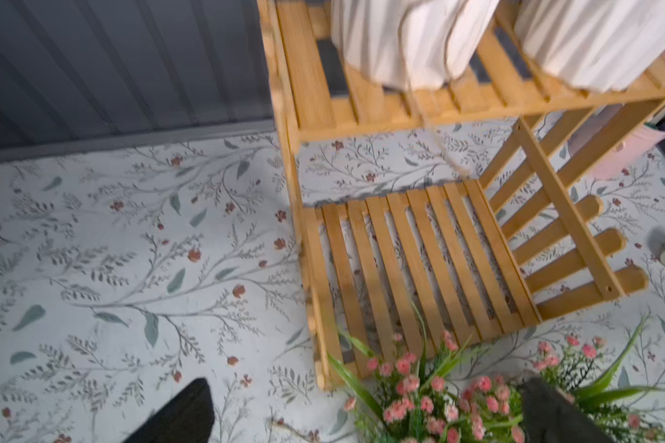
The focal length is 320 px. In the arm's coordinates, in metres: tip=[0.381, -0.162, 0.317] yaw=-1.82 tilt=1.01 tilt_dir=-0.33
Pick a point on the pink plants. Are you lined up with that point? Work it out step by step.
Pink plants: pixel (443, 421)
Spot straight below the gripper: (331, 409)
Error right in the image ≈ 0.077 m
Error up in the image ≈ -0.009 m
Image right, in the arm's axes = (cos(yaw), sin(yaw)) = (cos(-1.82), sin(-1.82)) = (-0.247, -0.969)
Image up, in the arm's axes = (-sin(yaw), cos(yaw)) = (0.969, -0.247)
Move = error right · image right + error up · image up = 0.077 · (-0.247, -0.969) + (-0.009) · (0.969, -0.247) = (-0.028, -0.072) m
New position = tip + move = (0.381, -0.162) + (-0.028, -0.072) = (0.353, -0.234) m
Length of the move = √((-0.028)² + (-0.072)²) = 0.077 m
Lined up (within 0.02 m)? 0.077 ≥ 0.02, so no
